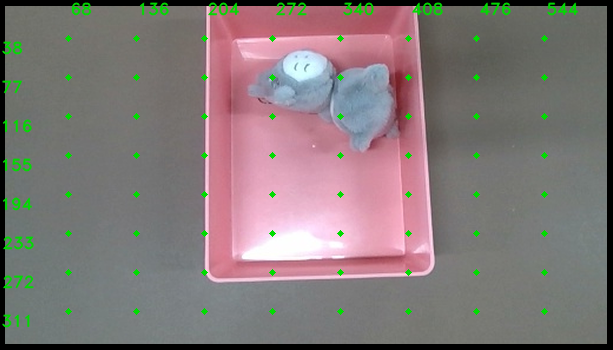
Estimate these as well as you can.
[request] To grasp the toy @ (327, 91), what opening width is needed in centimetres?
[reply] roughly 8.4 centimeters
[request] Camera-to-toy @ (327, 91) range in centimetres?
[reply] roughly 54.8 centimeters
